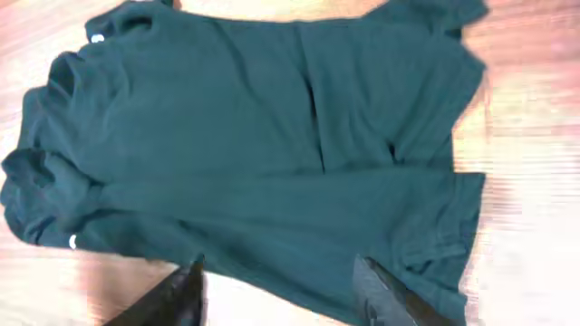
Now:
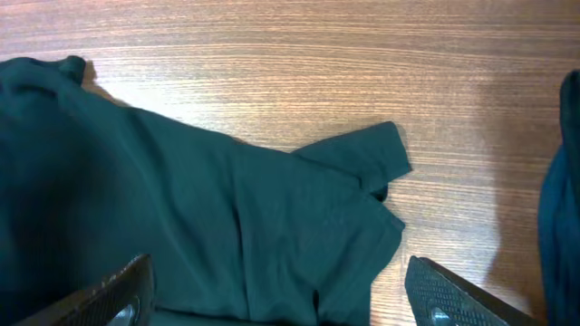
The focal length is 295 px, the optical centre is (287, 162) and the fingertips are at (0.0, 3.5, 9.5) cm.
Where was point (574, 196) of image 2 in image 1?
out of view
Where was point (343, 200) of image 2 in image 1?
[412, 47]
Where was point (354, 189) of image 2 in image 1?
[424, 35]
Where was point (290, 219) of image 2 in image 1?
[360, 77]
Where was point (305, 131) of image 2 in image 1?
[368, 2]
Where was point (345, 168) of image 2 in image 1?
[414, 17]
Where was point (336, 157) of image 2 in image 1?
[402, 12]
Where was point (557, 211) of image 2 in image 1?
out of view
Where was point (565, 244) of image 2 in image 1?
out of view
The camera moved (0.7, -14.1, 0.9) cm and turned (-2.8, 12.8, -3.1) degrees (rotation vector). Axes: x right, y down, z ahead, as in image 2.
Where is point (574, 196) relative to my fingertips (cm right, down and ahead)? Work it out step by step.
In image 1: out of view, so can't triangulate
Estimated depth ≈ 21.2 cm
Right of the camera ≈ 20.9 cm
Down from the camera ≈ 2.5 cm
From the fingertips = (right, down, depth) − fingertips = (20.9, 2.5, 21.2) − (0.0, 3.5, 9.5) = (20.9, -1.0, 11.7) cm
If I closed now, would that point be between the fingertips? no
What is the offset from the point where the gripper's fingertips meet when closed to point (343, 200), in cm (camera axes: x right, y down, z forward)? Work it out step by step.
In image 1: (412, 47)
Lens distortion: small
With the camera's turn undone = (412, 47) rotated by (2.8, -12.8, 3.1) degrees = (347, 43)
Disparity in y = 43 − 200 = -157 px
Pixels from centre = 43 − 162 = -119 px
Depth = (focal length × move down − pixels from centre × move ahead) / disparity = (295 × (-14.1) − (-119) × 0.9) / (-157) = (-4159.5 − (-107.1)) / (-157) = -4052.4 / (-157) = 25.8 cm
Right of the camera = (x − centre x) × depth / focal length = (343 − 287) × 25.8 / 295 = 4.9 cm
Down from the camera = (y − centre y) × depth / focal length = (200 − 162) × 25.8 / 295 = 3.3 cm
From the fingertips = (right, down, depth) − fingertips = (4.9, 3.3, 25.8) − (0.0, 3.5, 9.5) = (4.9, -0.2, 16.3) cm
If I closed now, would that point be between the fingertips? no
